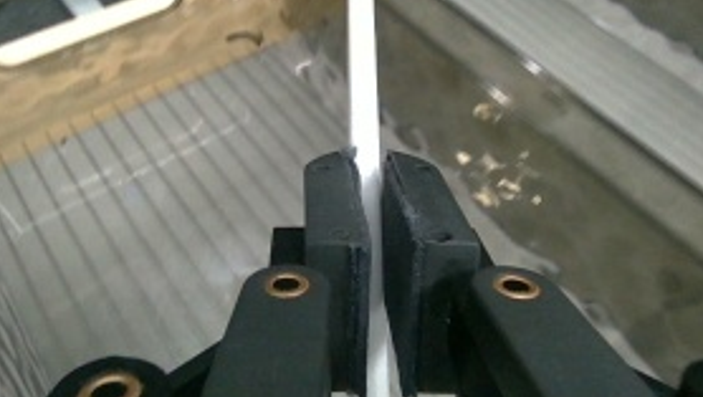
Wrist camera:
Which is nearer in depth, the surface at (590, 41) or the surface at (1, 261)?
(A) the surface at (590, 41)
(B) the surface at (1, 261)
B
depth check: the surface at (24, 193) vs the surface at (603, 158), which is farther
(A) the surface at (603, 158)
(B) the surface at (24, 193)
B
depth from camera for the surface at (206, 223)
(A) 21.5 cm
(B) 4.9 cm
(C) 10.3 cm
A
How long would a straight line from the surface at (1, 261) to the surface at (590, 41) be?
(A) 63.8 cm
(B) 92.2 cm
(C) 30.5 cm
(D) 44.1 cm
C
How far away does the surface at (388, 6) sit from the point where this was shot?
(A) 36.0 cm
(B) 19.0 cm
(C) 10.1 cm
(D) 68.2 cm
B
